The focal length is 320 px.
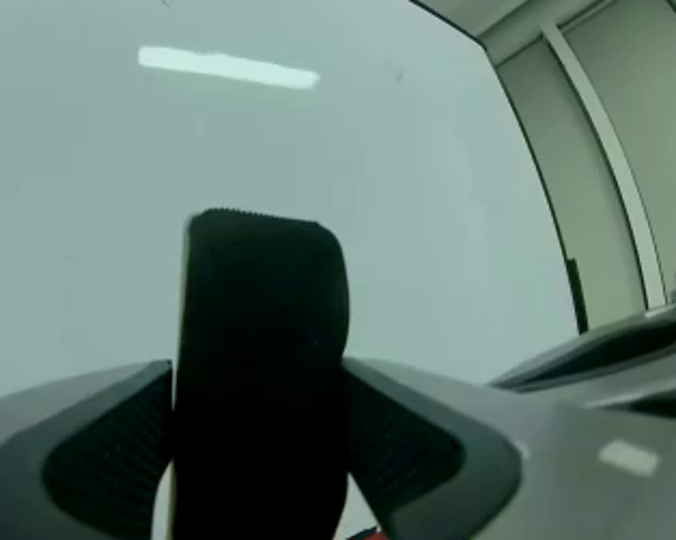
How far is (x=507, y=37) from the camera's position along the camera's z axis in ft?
5.14

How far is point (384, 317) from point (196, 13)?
1.064 feet

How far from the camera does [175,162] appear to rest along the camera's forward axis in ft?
0.64

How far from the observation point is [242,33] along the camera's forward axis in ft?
0.80

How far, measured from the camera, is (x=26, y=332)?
12.9 centimetres

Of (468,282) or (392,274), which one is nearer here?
(392,274)

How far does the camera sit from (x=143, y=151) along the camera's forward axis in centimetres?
18.0

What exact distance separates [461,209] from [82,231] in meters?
0.39

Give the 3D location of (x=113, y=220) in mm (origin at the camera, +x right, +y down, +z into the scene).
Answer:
(-135, -26, 165)

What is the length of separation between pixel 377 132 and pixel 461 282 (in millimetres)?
190

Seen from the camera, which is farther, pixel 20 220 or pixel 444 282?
pixel 444 282

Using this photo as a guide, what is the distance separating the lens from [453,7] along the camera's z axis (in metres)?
1.49

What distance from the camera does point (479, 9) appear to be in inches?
59.84

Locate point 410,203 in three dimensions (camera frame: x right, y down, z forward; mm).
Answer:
(76, -68, 338)

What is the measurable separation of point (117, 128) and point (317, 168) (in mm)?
165

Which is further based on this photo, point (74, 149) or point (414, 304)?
point (414, 304)

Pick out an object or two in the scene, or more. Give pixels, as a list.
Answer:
- eraser [261, 390]

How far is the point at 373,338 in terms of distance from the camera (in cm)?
28.2
